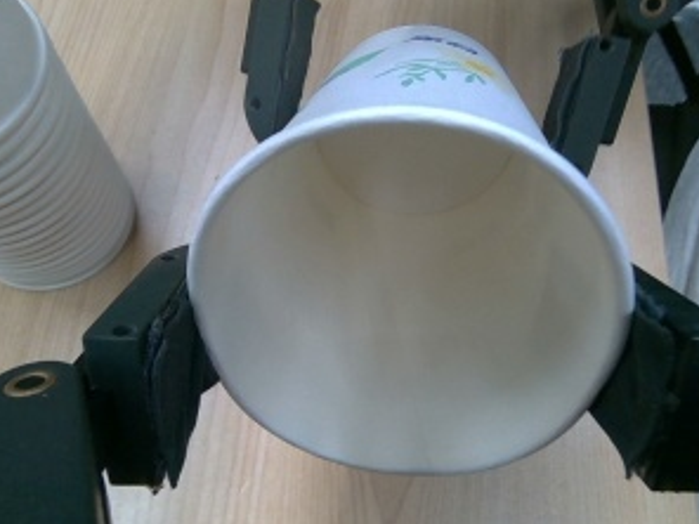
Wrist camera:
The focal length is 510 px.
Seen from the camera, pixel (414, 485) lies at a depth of 8.0 in.
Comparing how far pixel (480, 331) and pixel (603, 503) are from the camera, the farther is pixel (603, 503).
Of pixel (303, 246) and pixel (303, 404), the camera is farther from pixel (303, 246).
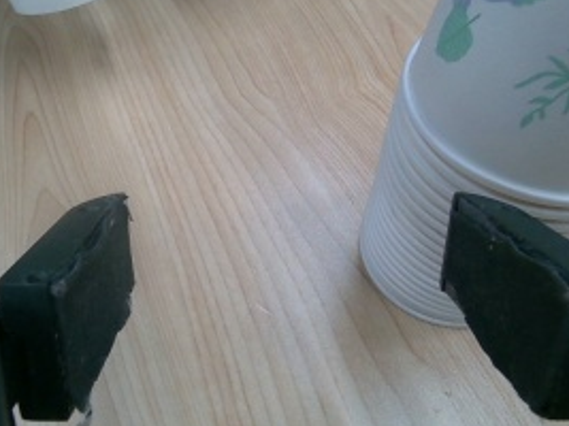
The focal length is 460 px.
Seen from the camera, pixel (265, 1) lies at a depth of 12.0 in.
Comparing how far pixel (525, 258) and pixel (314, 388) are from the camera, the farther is pixel (314, 388).
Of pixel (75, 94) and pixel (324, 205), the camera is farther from pixel (75, 94).
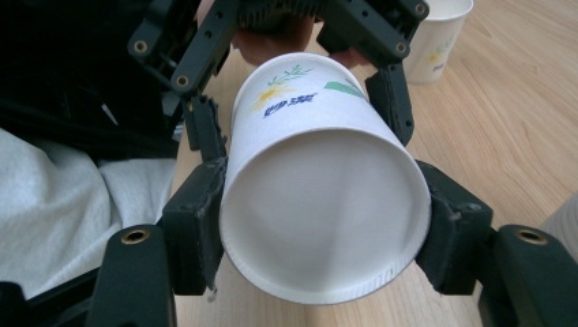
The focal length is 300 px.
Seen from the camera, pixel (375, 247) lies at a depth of 3.2 in.
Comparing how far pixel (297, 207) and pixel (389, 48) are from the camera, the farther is pixel (389, 48).
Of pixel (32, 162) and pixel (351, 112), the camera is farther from pixel (32, 162).
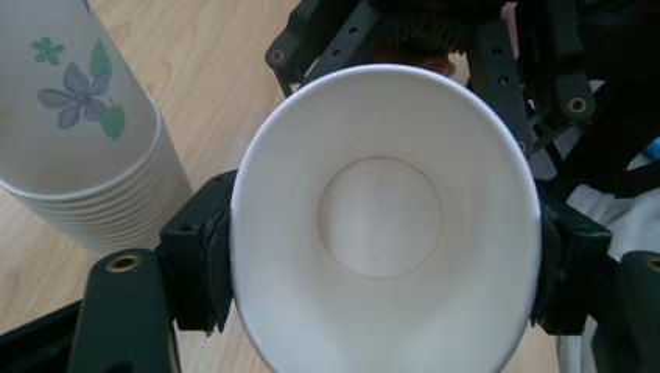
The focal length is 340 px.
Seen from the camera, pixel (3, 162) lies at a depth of 4.9 in.
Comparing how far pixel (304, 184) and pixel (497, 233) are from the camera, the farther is pixel (304, 184).
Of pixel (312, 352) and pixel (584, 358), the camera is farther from pixel (584, 358).
